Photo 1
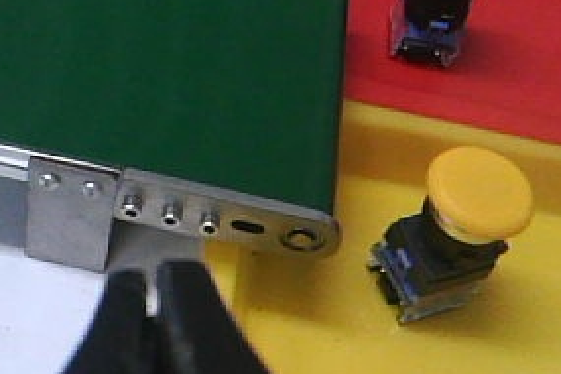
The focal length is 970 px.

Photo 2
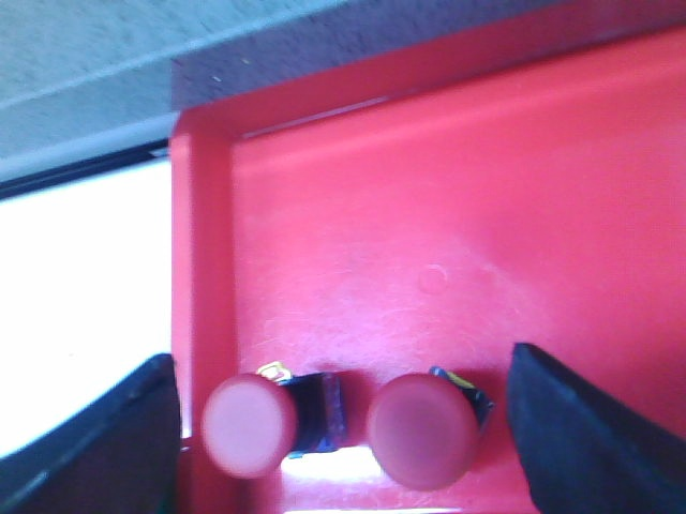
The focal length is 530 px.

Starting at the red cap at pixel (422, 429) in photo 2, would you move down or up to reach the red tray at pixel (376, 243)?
up

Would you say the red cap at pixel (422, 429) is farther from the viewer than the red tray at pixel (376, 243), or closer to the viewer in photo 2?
closer

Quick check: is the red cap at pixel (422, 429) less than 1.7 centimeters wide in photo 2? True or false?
False

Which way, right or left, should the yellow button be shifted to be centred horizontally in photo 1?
left

